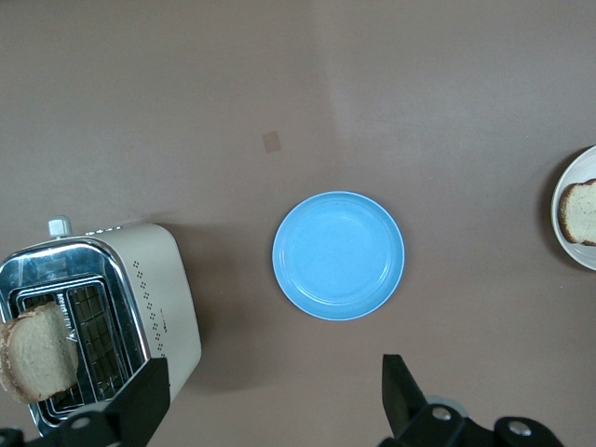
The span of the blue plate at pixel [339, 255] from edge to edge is 0.199 meters.
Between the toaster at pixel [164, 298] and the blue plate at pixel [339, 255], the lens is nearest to the toaster.
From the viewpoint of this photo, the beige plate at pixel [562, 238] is 0.538 meters away.
